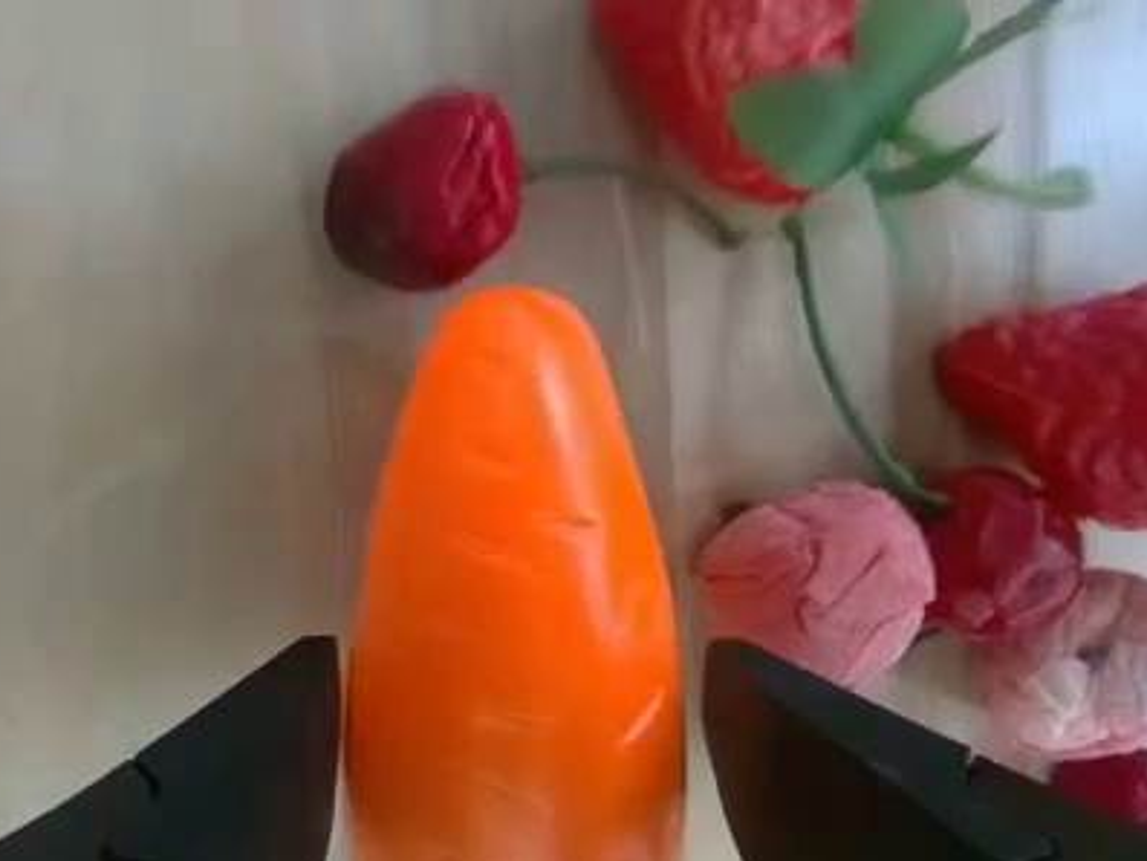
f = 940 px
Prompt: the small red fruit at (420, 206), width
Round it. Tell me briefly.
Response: That'd be about 2 cm.

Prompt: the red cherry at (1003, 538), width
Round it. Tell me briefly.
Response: That'd be about 2 cm.

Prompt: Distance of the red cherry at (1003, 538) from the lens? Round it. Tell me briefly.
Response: 12 cm or so.

